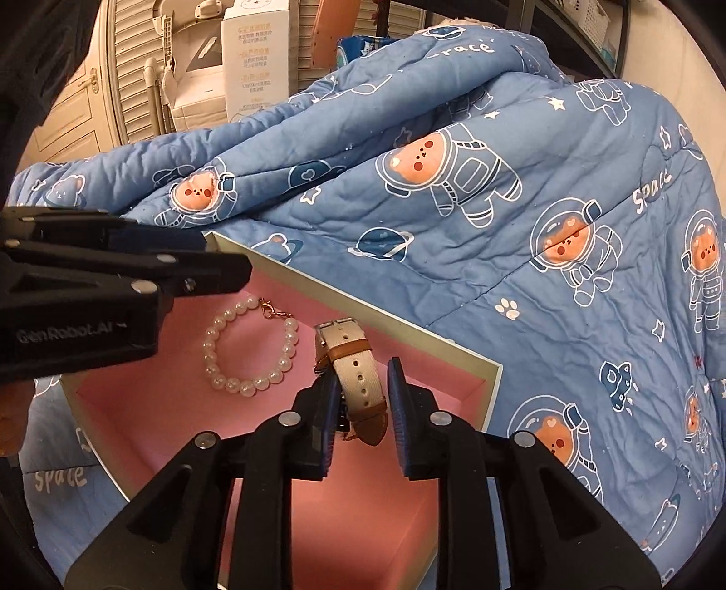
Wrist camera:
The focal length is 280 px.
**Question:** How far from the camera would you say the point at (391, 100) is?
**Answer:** 0.195 metres

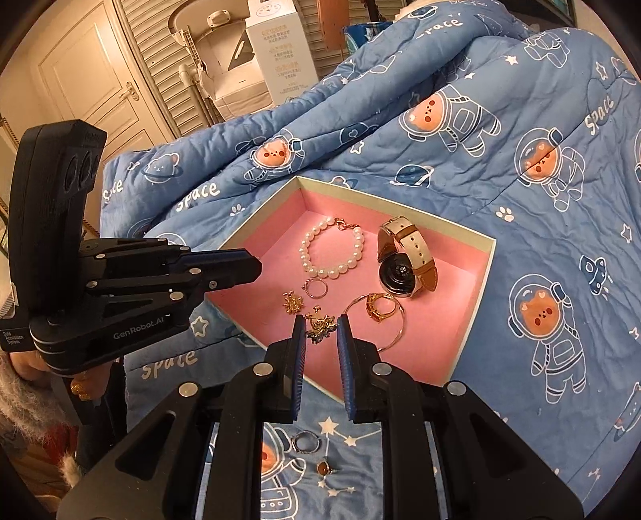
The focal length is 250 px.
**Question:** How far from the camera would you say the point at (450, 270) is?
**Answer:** 0.197 metres

